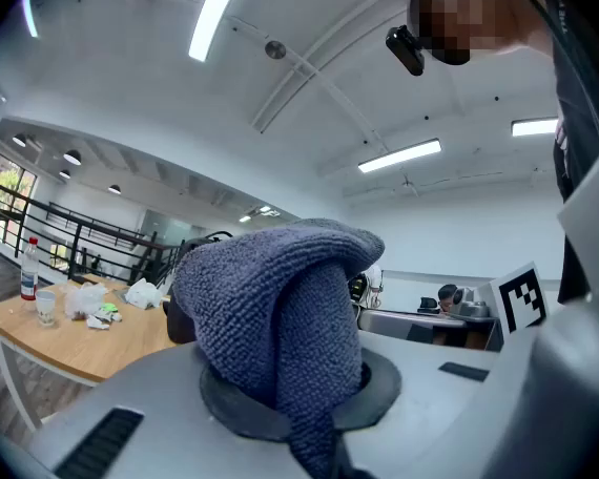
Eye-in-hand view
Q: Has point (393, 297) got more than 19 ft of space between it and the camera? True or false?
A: false
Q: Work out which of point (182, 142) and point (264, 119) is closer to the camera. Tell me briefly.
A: Between point (264, 119) and point (182, 142), the nearer to the camera turns out to be point (182, 142).
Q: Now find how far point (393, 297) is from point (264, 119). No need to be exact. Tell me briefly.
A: Between point (264, 119) and point (393, 297), the distance is 14 ft.
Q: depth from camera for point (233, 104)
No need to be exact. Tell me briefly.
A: The range from the camera to point (233, 104) is 7 ft.
